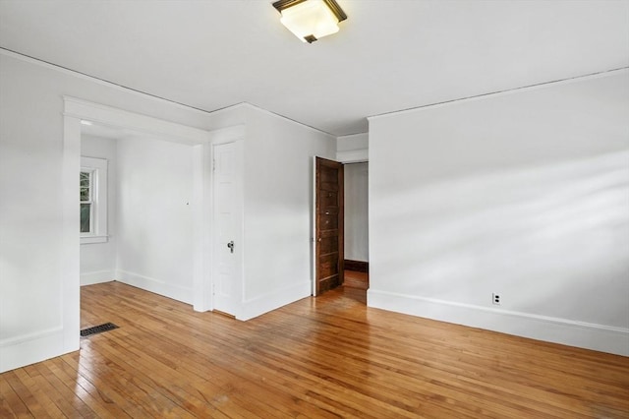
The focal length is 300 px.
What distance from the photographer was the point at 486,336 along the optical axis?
3363 millimetres

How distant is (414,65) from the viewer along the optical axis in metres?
2.87

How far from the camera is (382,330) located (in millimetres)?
3520

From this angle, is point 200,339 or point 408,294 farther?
point 408,294

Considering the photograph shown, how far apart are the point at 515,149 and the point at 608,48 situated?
1141 millimetres

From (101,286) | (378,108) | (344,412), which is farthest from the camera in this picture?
(101,286)

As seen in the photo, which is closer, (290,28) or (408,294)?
(290,28)

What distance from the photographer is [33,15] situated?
2.13 m

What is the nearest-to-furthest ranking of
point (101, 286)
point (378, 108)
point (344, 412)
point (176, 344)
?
point (344, 412) < point (176, 344) < point (378, 108) < point (101, 286)

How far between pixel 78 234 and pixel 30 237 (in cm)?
36

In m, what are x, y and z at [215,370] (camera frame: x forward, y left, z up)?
(2.66, 0.86, -1.40)

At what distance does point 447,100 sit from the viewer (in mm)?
3807

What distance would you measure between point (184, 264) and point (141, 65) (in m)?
2.87

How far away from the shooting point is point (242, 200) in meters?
3.91

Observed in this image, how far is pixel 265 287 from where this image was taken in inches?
165

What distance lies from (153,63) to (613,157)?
14.9 feet

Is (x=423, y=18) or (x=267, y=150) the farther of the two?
(x=267, y=150)

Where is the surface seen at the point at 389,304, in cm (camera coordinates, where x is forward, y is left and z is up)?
(423, -105, -132)

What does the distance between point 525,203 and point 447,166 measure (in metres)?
0.94

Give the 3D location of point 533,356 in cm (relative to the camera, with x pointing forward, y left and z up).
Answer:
(291, -209, -140)

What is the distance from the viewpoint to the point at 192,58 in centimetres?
272

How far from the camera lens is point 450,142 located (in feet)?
12.7

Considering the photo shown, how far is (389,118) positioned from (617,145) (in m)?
2.41
